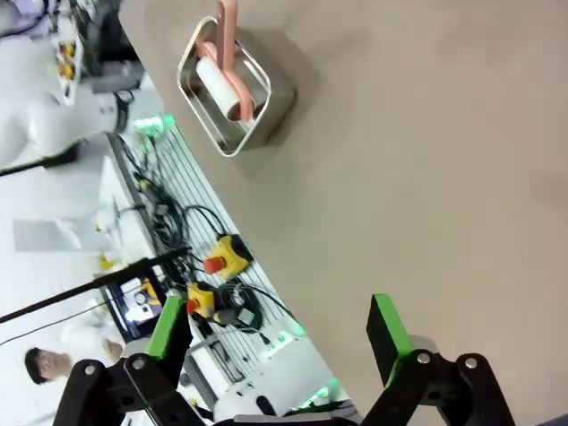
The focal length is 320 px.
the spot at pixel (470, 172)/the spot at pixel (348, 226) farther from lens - the spot at pixel (348, 226)
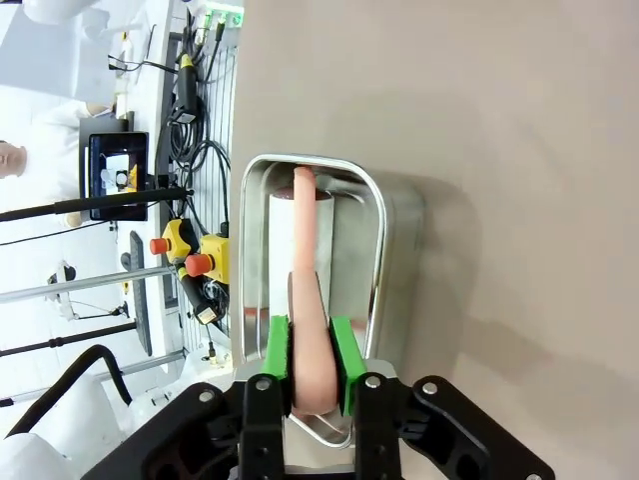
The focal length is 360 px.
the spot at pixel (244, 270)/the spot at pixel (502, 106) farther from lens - the spot at pixel (244, 270)
